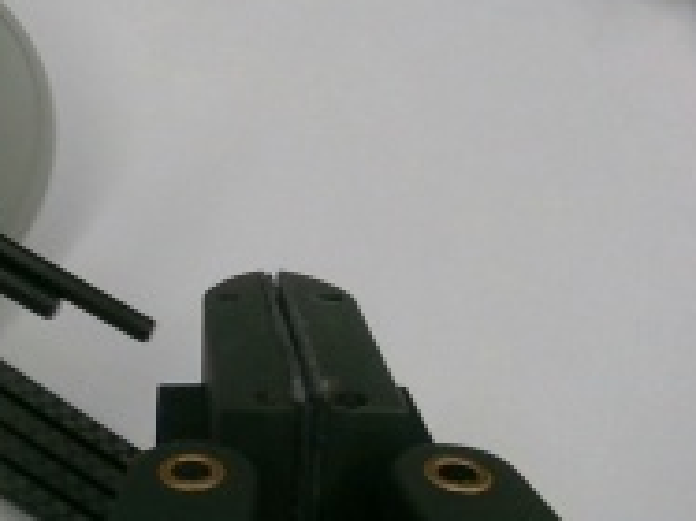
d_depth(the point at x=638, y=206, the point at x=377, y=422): 7.2 in
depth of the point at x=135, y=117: 8.8 in
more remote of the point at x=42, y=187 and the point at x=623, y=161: the point at x=623, y=161
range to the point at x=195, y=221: 8.3 in
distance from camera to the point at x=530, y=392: 8.5 in
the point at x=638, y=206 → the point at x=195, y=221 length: 5.4 in
